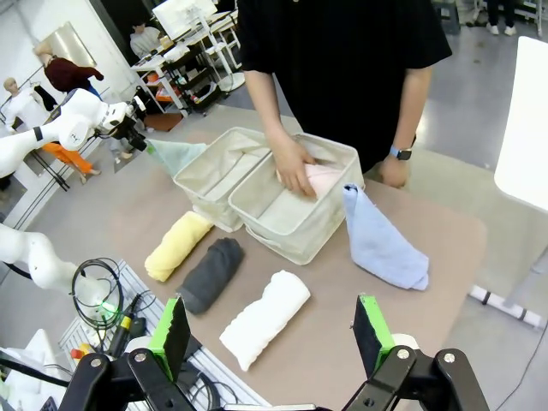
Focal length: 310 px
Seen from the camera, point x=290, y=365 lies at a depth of 2.0 ft.
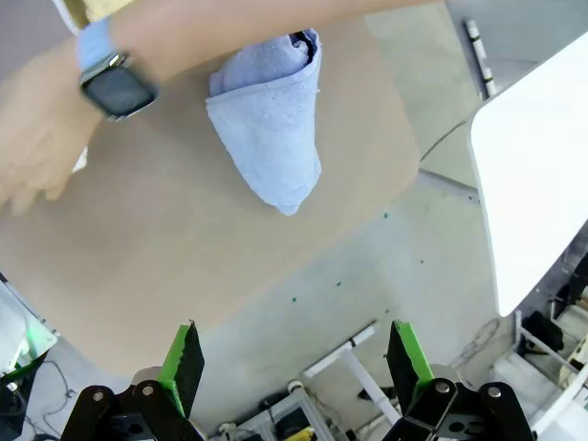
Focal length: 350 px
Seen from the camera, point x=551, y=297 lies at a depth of 9.1 ft.
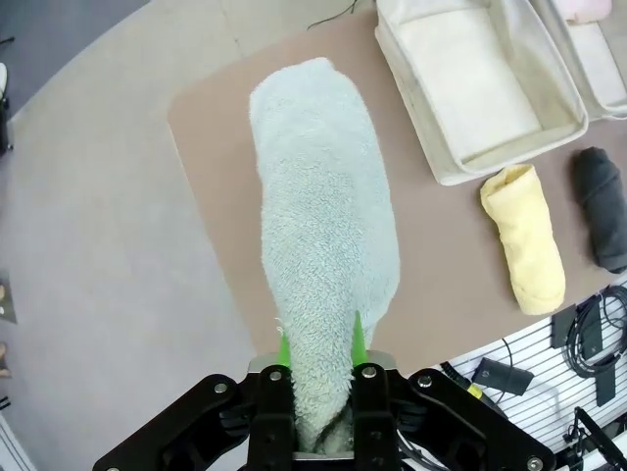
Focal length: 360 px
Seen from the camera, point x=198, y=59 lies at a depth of 4.7 ft.
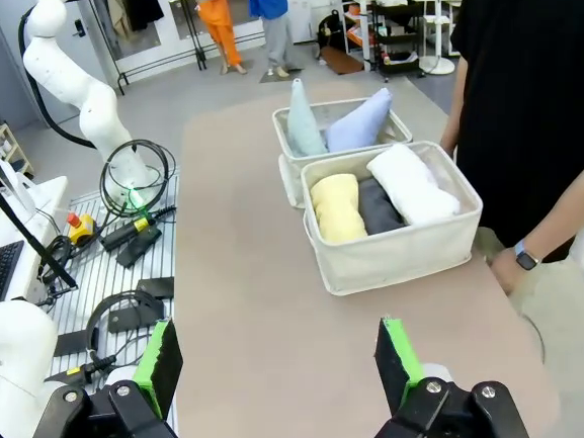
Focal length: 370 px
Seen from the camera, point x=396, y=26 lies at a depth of 9.5 ft.
